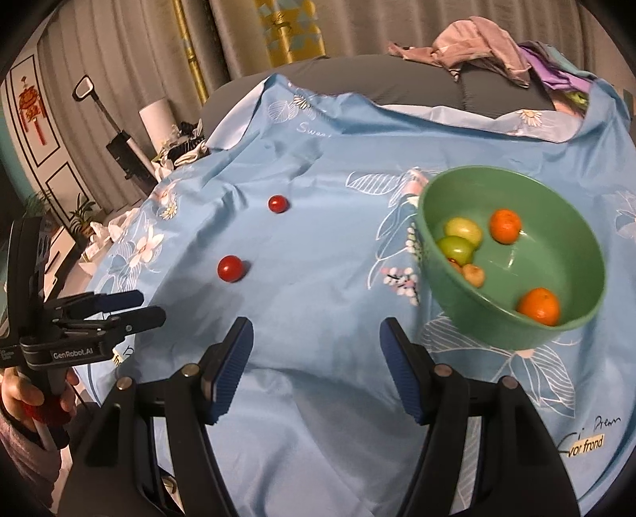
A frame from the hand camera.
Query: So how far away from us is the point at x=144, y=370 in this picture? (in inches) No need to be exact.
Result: 7 inches
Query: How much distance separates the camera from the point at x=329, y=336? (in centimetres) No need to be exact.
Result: 21 centimetres
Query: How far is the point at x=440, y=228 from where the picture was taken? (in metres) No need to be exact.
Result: 0.24 metres
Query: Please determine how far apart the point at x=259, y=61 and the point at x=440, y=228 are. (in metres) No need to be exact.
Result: 1.09 metres
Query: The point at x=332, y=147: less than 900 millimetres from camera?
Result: yes
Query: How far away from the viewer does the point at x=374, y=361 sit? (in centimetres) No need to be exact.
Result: 16 centimetres
